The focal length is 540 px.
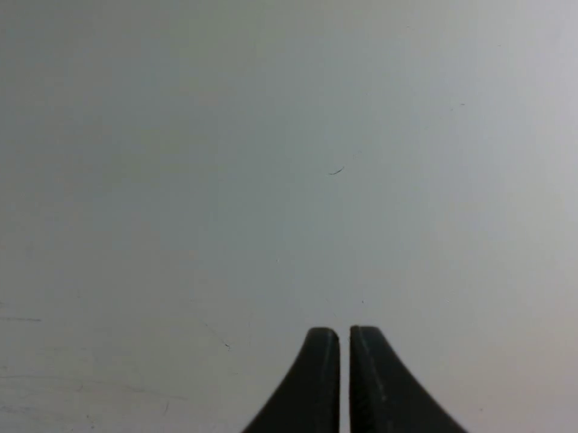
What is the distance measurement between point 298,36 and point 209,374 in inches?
8.37

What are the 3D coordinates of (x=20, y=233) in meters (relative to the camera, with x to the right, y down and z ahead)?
(-0.155, 0.010, 0.330)

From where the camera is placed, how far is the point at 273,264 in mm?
331

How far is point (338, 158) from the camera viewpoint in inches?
13.12

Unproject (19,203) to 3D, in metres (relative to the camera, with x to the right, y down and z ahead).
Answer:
(-0.156, -0.007, 0.331)

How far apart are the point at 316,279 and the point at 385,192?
0.069 metres

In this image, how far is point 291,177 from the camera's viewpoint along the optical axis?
0.332 metres

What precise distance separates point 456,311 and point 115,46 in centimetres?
26.2

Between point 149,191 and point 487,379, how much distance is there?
237 mm

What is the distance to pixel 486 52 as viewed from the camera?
0.341m

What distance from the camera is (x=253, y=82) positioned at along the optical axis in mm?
336

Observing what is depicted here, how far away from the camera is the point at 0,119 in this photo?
333mm

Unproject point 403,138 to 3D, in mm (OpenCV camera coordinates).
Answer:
(71, -49, 335)

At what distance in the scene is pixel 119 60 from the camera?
0.336 metres

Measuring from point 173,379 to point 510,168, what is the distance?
0.244 m

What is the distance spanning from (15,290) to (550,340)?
0.325m

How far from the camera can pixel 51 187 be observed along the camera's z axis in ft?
1.085

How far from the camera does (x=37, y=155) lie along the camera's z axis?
0.332 meters
